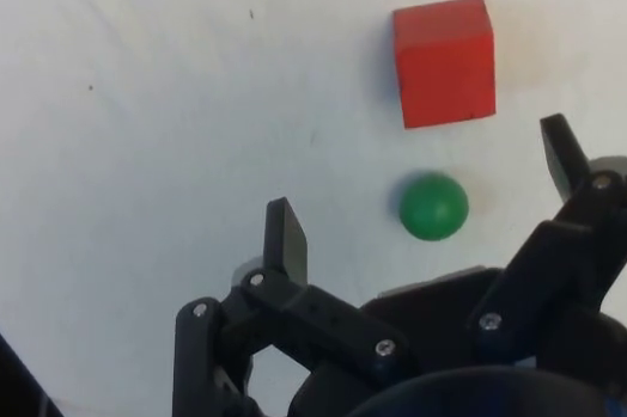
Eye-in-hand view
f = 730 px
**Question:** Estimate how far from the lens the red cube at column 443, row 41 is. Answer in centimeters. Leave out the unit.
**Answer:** 36.6

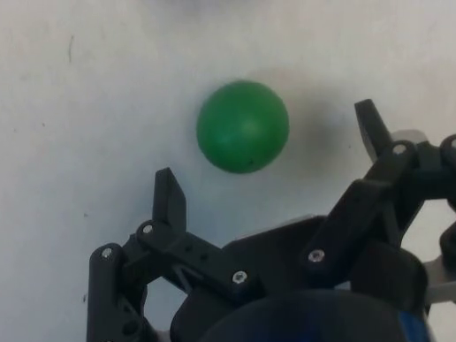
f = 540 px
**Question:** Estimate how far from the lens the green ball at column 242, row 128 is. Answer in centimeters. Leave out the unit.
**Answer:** 24.0

